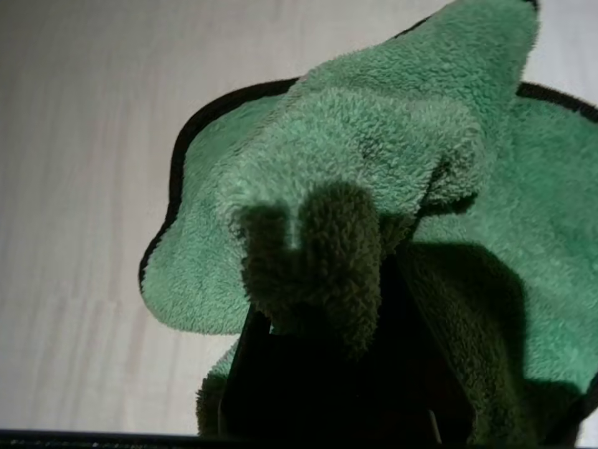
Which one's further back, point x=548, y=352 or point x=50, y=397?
point x=50, y=397
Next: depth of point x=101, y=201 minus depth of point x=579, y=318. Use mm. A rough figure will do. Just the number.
63
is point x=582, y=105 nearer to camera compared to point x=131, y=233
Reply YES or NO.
YES
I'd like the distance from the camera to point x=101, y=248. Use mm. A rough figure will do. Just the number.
191
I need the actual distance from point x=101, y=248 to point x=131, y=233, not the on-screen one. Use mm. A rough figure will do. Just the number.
18
